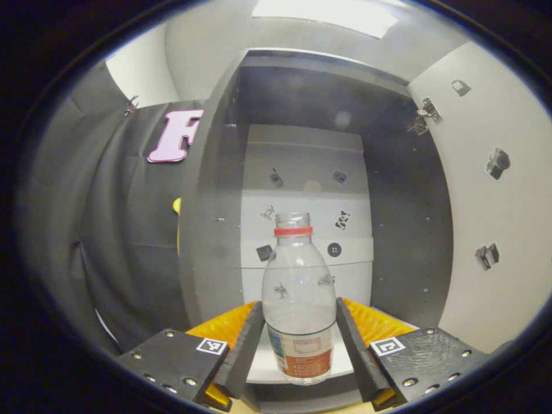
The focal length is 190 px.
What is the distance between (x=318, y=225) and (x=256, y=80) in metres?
0.416

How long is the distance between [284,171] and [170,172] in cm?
47.0

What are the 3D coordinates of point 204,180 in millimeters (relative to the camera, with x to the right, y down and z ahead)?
(-72, -30, 175)

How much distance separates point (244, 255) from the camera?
16.93 inches

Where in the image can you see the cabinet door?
(499, 201)

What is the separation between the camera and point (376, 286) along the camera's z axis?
40.7 cm

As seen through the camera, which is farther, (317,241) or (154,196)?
(154,196)

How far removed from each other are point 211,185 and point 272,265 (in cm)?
12.8

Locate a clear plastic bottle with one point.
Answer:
(299, 302)

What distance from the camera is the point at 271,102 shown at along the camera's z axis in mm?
389

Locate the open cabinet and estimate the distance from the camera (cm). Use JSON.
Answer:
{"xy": [307, 190], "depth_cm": 48.4}

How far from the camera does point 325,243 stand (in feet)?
1.471

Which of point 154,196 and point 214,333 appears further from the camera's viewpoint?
point 154,196

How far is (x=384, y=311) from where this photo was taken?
1.129 ft

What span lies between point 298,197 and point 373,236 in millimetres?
243

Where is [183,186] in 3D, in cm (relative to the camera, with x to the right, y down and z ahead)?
(-8.4, -2.1, 15.1)

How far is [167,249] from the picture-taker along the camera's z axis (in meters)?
0.542

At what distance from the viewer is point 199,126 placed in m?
0.165

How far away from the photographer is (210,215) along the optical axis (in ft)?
0.655

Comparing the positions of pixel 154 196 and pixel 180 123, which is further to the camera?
pixel 180 123
